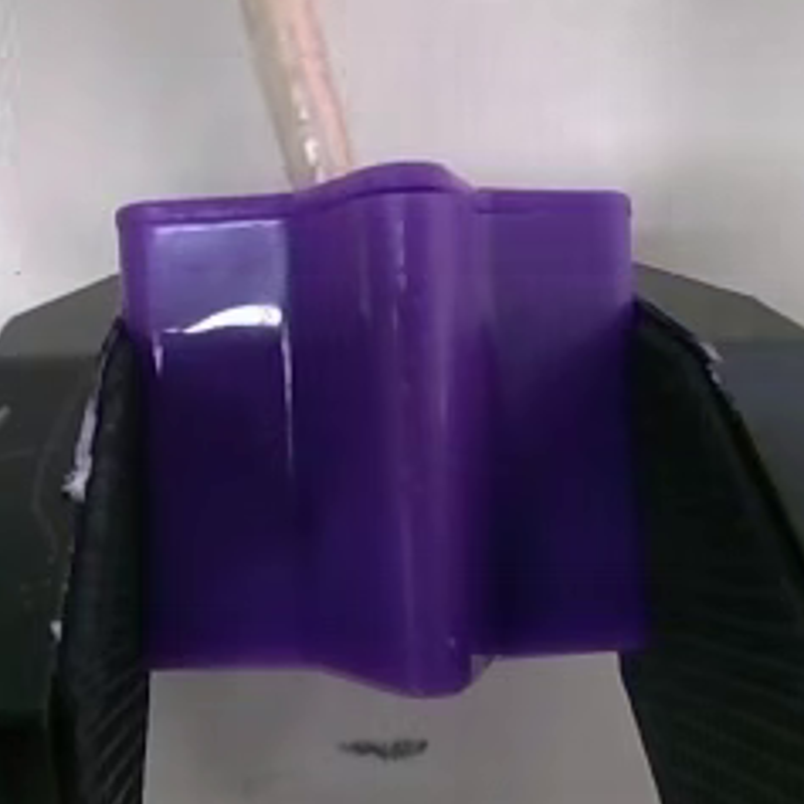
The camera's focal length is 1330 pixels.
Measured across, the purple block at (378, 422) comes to 0.029 m.
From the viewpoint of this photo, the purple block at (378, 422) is 0.076 m away.
